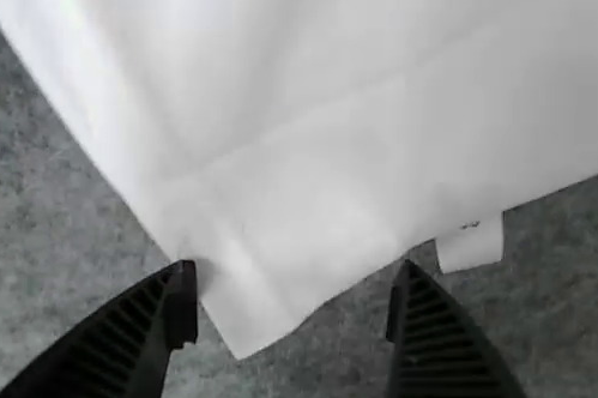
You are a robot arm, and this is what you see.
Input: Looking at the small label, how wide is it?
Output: 15 mm
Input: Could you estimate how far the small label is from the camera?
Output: 131 mm
